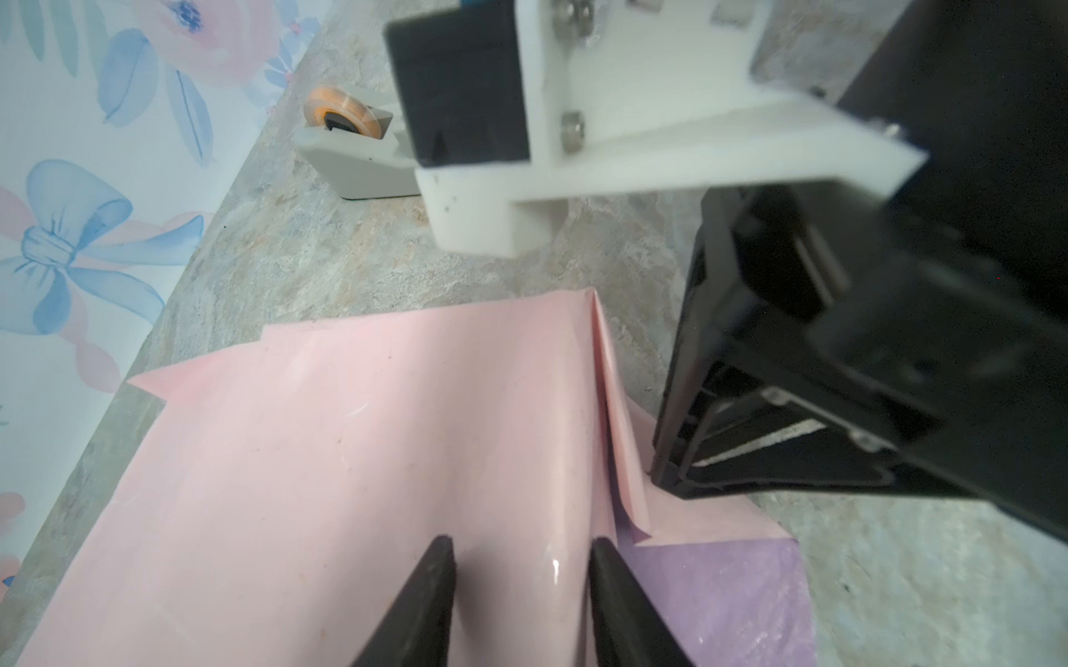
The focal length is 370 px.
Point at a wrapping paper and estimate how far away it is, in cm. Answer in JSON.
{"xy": [335, 441], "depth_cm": 12.6}
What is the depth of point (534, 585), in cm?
8.0
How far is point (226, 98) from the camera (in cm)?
42.4
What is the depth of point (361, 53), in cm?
39.0
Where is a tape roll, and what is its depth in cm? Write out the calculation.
Pixel: (328, 100)
Endpoints: (305, 102), (375, 117)
Apparent size = √((375 - 305)² + (117 - 102)²) = 72 px
Real size ≈ 5.0 cm
Depth = focal length · real size / apparent size = 370 · 5.0 / 72 = 25.7 cm
